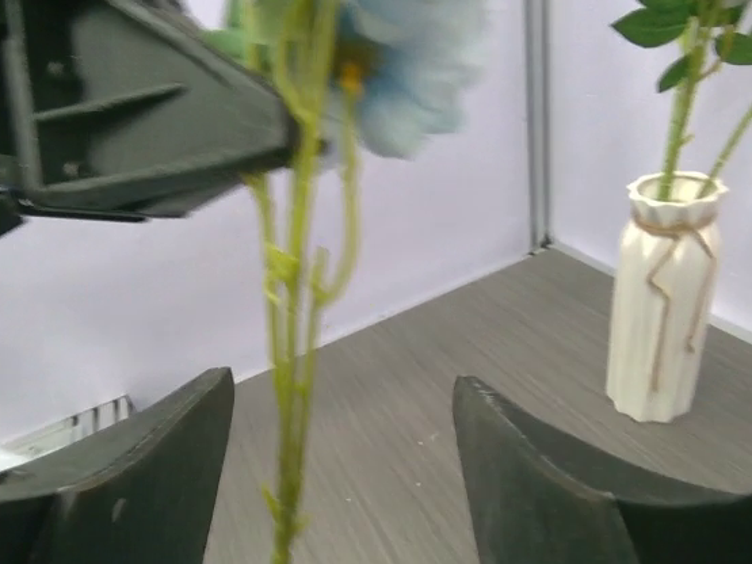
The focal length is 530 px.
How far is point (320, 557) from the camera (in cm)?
49.4
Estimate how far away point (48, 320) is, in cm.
67.7
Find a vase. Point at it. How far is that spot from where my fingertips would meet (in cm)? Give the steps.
Where the fingertips would meet: at (340, 389), depth ≈ 14.9 cm
Vase: at (668, 244), depth ≈ 43.1 cm
Forward = object depth − fingertip depth = 43.1 − 14.9 = 28.2 cm
Right of the fingertips ≈ 26.4 cm
Down from the fingertips ≈ -8.3 cm
Distance = √(forward² + right² + down²) = √(28.2² + 26.4² + (-8.3)²) = 39.5 cm
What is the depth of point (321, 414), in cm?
65.6
